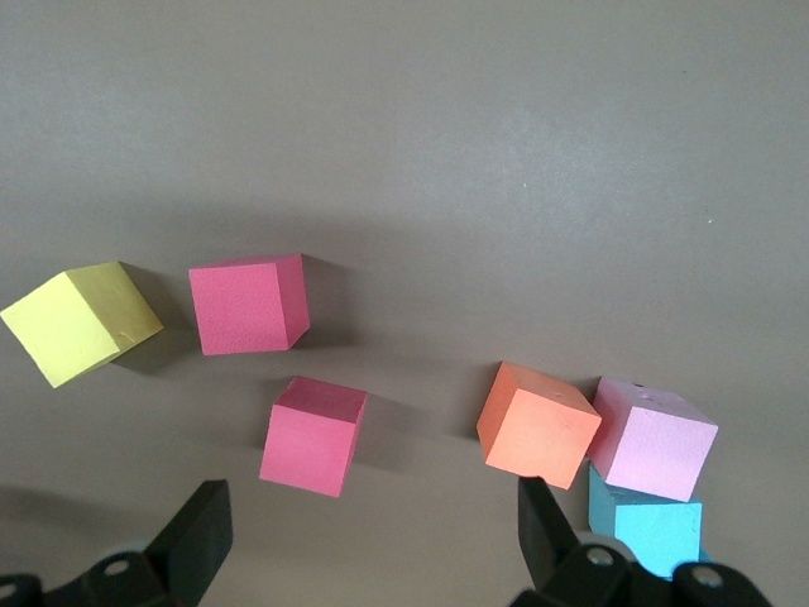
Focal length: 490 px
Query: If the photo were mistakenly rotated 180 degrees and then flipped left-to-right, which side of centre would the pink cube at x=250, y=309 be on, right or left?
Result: left
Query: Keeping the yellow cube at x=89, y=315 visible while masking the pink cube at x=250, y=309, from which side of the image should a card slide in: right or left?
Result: right
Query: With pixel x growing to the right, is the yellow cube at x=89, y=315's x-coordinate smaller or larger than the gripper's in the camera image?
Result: smaller
